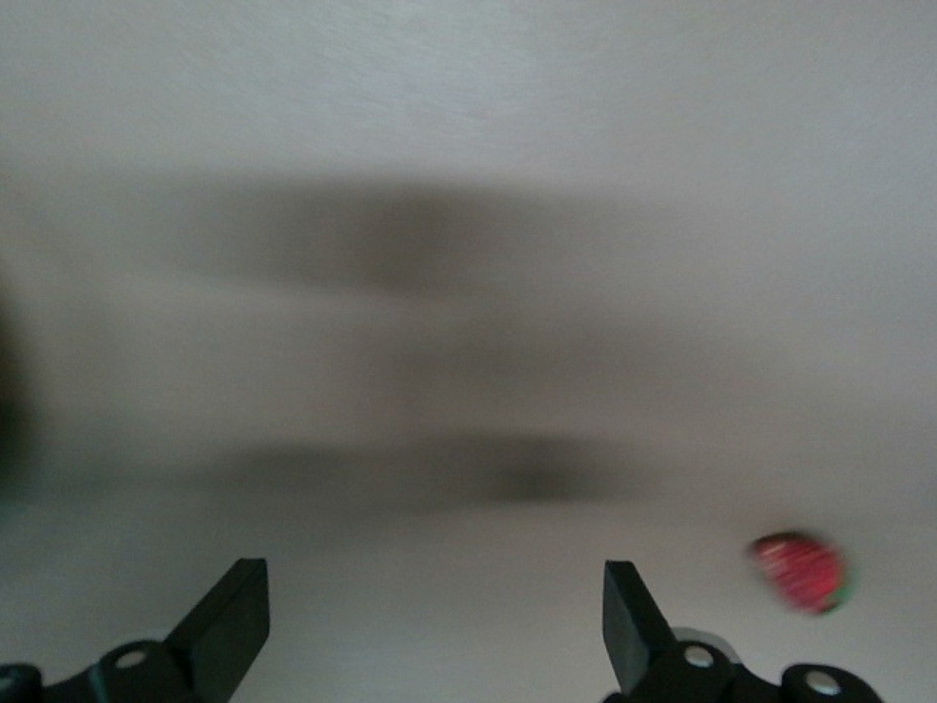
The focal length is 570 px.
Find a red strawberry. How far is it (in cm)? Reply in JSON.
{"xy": [798, 571], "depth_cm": 24.1}
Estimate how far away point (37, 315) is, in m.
0.18
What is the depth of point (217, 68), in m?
0.16
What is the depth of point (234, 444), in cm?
20.2
